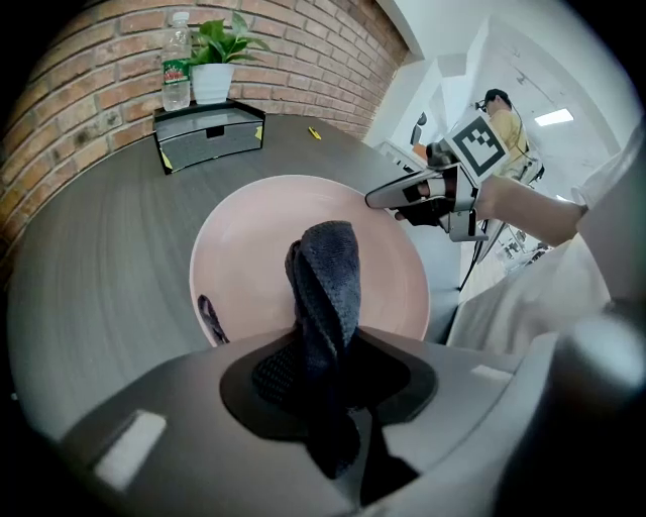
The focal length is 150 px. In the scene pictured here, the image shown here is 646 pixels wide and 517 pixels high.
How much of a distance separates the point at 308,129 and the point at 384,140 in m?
0.802

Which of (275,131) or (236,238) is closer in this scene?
(236,238)

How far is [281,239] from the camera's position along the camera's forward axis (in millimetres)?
173

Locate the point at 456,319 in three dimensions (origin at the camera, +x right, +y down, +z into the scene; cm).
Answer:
(21.9, 10.8, 19.3)

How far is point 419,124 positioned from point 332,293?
7.774ft

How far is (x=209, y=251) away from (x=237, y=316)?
6.1 centimetres

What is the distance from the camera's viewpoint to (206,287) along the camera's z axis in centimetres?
10.1

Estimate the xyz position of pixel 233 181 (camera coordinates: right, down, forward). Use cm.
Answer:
(-14.2, -11.5, 20.5)

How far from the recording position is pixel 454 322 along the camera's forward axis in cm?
18.9

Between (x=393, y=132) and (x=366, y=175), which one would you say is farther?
(x=393, y=132)

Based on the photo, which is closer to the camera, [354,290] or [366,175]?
[354,290]

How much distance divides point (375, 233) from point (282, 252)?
137mm

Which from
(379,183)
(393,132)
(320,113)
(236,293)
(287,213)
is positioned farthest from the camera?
(393,132)

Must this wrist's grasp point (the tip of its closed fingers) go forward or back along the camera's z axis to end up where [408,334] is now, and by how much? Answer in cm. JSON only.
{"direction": "forward", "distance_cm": 3.8}

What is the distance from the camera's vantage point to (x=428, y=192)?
0.518 ft

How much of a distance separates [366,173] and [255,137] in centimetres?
28.1

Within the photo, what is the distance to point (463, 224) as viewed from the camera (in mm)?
162

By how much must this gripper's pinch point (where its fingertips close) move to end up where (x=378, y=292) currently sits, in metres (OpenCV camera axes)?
(0.057, -0.008, 0.065)

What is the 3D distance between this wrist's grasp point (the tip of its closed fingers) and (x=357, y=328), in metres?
0.021

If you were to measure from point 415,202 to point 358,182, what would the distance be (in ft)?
0.606

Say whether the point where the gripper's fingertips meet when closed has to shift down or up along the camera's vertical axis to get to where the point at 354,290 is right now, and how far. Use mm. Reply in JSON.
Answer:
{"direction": "up", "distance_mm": 29}

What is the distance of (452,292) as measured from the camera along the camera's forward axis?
0.762ft

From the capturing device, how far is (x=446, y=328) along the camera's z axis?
183 millimetres

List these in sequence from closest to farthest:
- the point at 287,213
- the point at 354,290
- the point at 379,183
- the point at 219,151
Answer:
the point at 354,290, the point at 287,213, the point at 219,151, the point at 379,183

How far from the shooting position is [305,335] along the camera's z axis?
0.300ft

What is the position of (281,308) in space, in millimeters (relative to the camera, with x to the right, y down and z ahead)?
(-39, 49, 131)

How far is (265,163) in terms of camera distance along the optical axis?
257 mm
